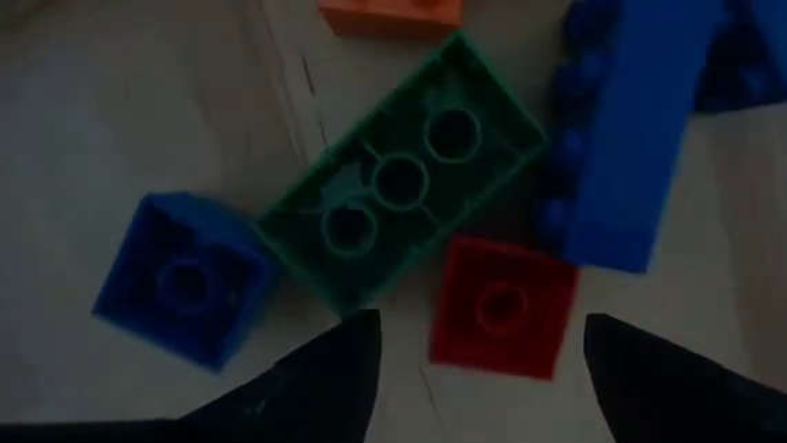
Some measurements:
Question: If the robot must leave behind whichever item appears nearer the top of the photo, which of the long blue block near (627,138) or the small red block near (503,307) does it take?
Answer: The small red block.

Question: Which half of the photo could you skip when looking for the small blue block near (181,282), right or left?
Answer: Right.

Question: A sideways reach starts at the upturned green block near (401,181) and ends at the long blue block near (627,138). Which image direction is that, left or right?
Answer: Right.

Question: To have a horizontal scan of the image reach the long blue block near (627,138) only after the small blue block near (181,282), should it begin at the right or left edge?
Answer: Left.

